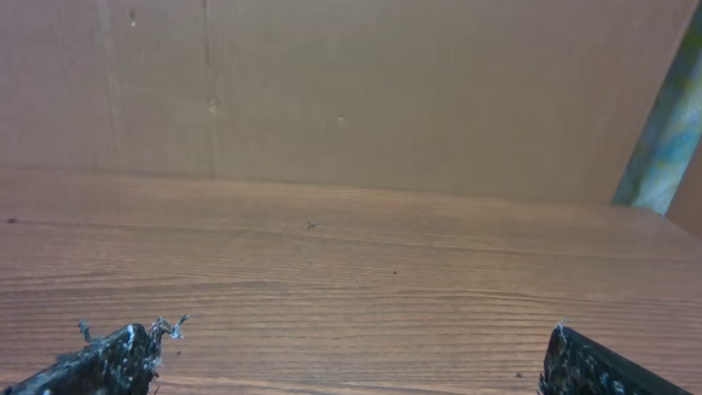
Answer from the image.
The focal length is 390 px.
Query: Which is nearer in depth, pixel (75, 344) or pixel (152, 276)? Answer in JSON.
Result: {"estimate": "pixel (75, 344)"}
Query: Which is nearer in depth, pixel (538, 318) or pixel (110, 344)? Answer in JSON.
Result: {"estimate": "pixel (110, 344)"}
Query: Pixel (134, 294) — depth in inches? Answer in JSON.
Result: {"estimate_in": 14.6}
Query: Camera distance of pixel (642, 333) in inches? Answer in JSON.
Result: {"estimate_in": 14.6}
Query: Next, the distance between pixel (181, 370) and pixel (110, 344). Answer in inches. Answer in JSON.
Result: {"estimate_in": 10.1}
